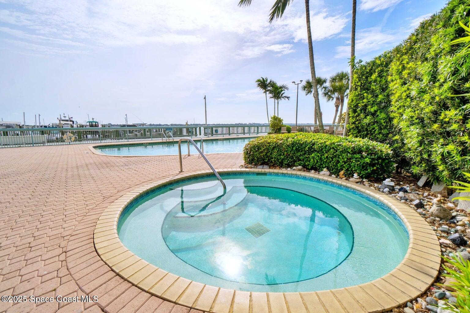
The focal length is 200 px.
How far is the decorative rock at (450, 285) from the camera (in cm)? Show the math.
Edge pixels: (449, 277), (449, 290)
True size: about 9.7 cm
Size in the image = 290 - 277 = 13 px
Depth = focal length * true size / size in the image = 200 * 9.7 / 13 = 149.2 cm
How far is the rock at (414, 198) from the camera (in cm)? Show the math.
Edge pixels: (406, 197), (420, 197)
True size: about 21.0 cm
Size in the image = 420 - 406 = 14 px
Depth = focal length * true size / size in the image = 200 * 21.0 / 14 = 300.0 cm
